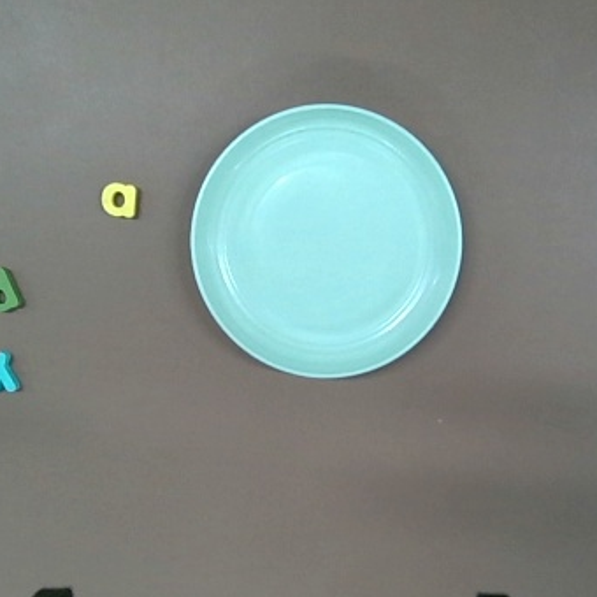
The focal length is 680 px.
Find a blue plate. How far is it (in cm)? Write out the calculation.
Position in the image: (327, 222)
Edge pixels: (326, 106), (326, 376)
Size in the image = 376 − 106 = 270 px
Physical size ≈ 19.8 cm
Distance from the camera = focal length × physical size / size in the image = 680 × 19.8 / 270 = 49.9 cm
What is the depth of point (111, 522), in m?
0.577
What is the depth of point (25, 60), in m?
0.495
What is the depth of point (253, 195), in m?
0.504
